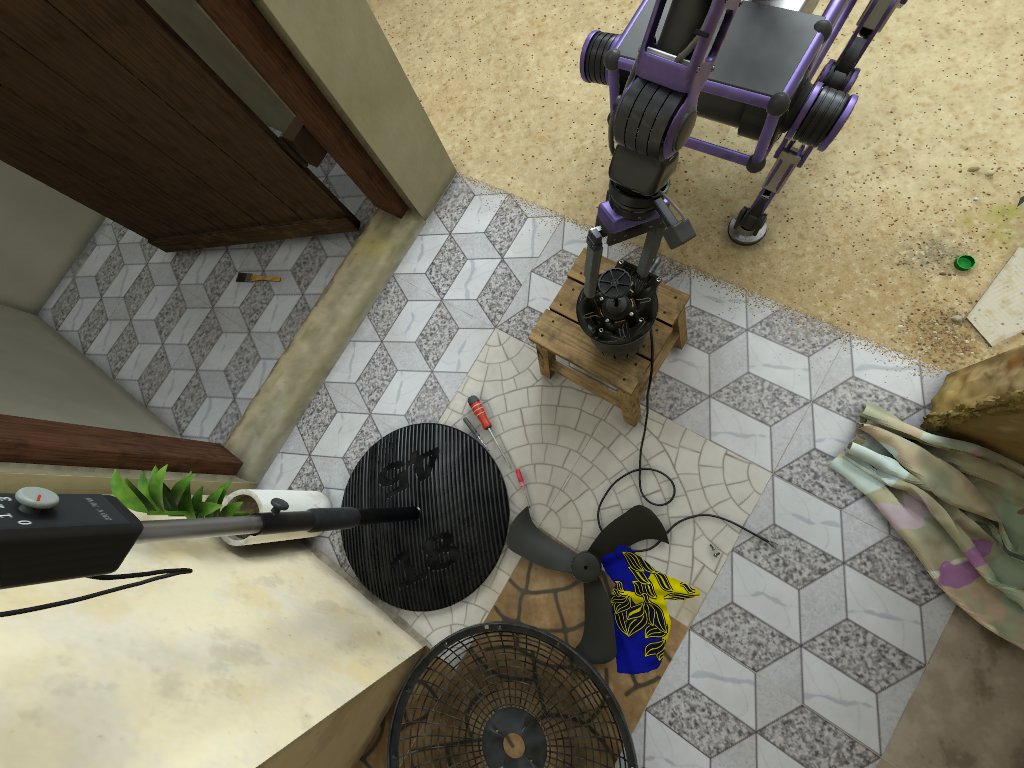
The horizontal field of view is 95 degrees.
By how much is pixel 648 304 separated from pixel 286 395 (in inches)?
43.49

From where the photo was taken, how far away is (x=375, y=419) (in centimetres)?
136.6

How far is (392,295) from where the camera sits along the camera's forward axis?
4.765ft

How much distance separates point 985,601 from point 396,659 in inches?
48.45

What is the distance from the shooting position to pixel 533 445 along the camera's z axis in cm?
123.6

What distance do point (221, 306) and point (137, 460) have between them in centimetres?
70.3

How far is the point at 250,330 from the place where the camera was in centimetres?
155.5

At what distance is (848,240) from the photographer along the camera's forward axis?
1.166 m

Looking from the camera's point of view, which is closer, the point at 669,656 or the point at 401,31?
the point at 669,656

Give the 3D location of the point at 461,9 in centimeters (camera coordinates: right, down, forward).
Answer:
(-18.1, -134.2, 166.7)

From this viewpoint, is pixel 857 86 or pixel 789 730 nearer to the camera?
pixel 789 730

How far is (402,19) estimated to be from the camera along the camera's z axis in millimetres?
1726

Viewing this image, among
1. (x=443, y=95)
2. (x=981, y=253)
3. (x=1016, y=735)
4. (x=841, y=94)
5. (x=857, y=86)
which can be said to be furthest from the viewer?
(x=443, y=95)

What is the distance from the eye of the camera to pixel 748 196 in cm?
125.4

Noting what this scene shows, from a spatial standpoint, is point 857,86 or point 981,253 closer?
point 981,253

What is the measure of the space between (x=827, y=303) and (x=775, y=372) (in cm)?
21.6

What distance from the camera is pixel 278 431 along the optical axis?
54.94 inches

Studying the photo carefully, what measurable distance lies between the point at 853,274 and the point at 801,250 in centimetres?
13.1

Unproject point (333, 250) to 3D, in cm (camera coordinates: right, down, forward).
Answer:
(-59.5, -44.5, 155.0)

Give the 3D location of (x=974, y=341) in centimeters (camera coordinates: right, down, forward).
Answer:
(104.4, -9.6, 105.0)

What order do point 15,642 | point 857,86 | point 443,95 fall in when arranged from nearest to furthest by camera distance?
point 15,642 < point 857,86 < point 443,95

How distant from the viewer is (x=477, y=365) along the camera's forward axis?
4.357 feet

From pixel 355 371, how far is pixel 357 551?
0.521 m
